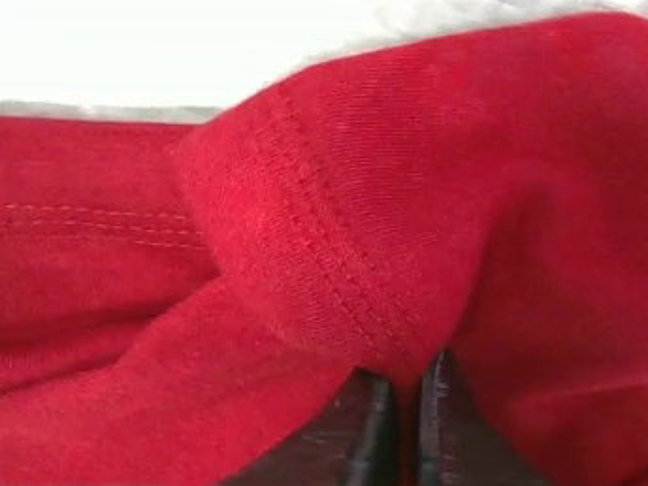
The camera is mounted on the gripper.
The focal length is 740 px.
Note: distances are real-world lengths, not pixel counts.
Distance of the spot at <168, 468> relative to the spot at <93, 343>?

0.03 meters

Distance of the spot at <503, 475> relative to the spot at <385, 170>?

0.06 meters

Distance of the spot at <530, 187> relative to the spot at <577, 93>?

0.02 meters

Guess how far the spot at <168, 468> is from the lens.

0.16 meters

How far does the spot at <179, 372> lie from the point of view of this shot?

0.15 meters

Depth reading at the spot at <577, 93>?

0.13 meters

distance camera the spot at <503, 475>

0.08 meters

Depth estimate for the spot at <93, 343>, please.

0.15 meters

